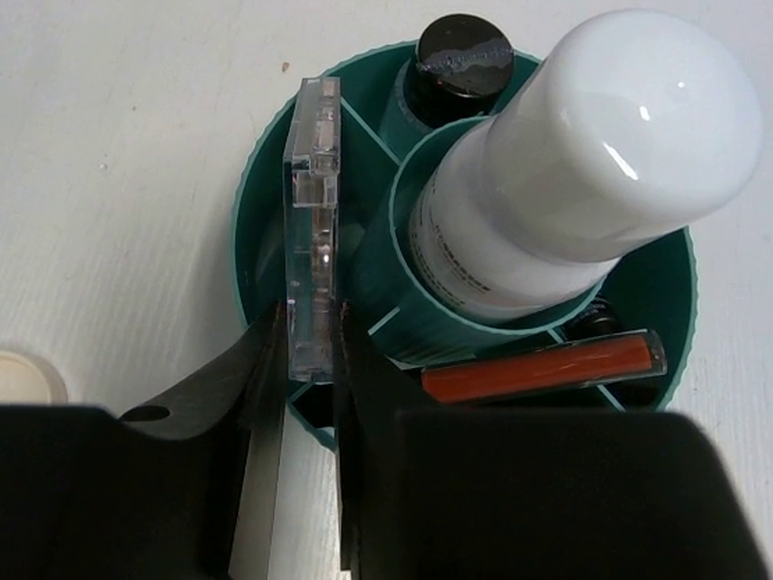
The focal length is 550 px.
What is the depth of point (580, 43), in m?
0.081
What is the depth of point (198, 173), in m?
0.266
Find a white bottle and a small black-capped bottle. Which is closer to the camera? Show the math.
White bottle: at (630, 137), depth ≈ 7.8 cm
Small black-capped bottle: at (460, 71), depth ≈ 15.5 cm
Compare the depths: 7.8 < 15.5
Closer to the camera: white bottle
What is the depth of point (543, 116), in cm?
8.4
